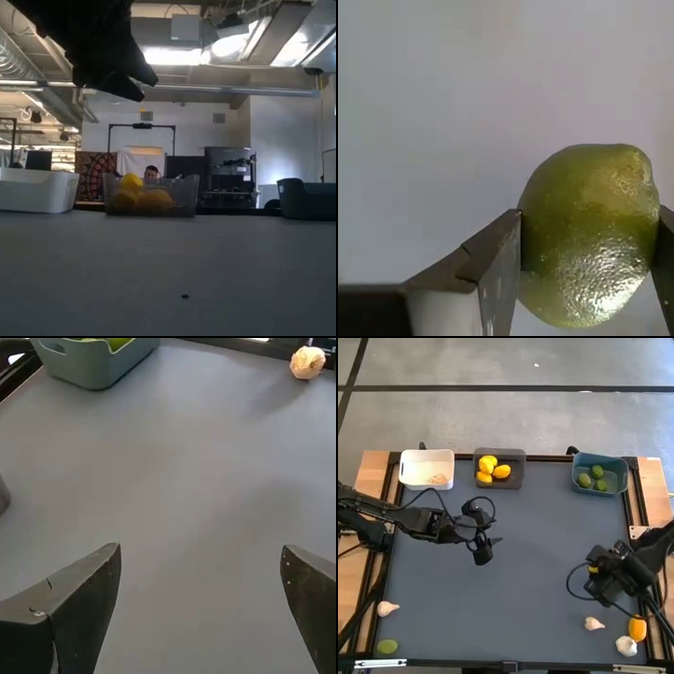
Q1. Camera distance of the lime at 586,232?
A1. 8.6 centimeters.

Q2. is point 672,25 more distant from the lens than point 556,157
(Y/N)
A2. Y.

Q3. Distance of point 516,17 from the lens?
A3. 19.6 centimeters.

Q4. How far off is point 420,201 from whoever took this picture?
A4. 20.6 centimeters.

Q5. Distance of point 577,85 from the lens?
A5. 19.3 centimeters.

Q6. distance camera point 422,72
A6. 20.3 centimeters.

